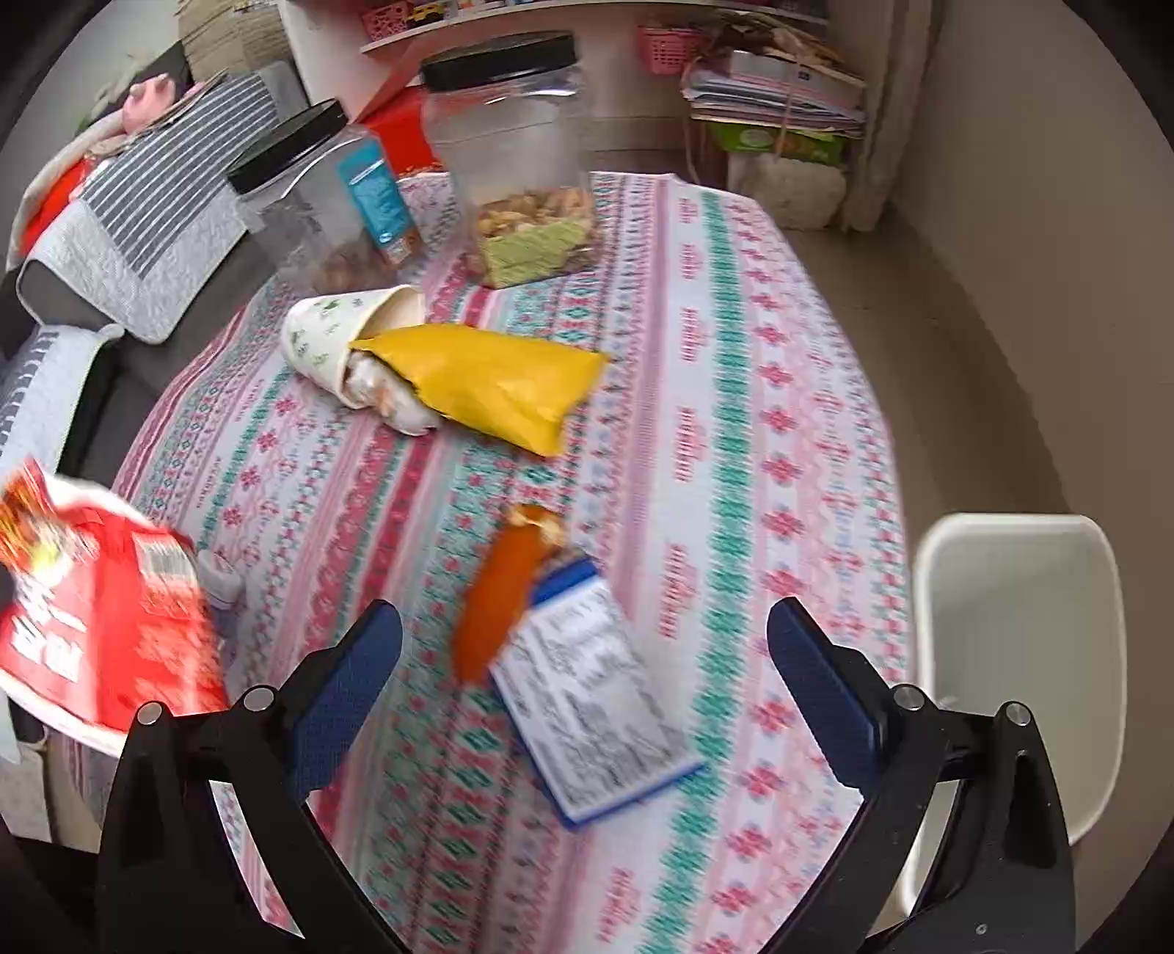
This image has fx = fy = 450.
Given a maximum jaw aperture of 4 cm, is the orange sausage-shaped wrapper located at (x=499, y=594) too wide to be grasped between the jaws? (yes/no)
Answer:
no
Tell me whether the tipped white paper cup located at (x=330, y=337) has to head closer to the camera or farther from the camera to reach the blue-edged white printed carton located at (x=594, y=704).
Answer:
closer
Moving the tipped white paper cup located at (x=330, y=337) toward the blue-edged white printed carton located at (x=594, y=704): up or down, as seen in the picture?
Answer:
down
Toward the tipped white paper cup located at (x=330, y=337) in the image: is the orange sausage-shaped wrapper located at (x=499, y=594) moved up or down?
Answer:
up
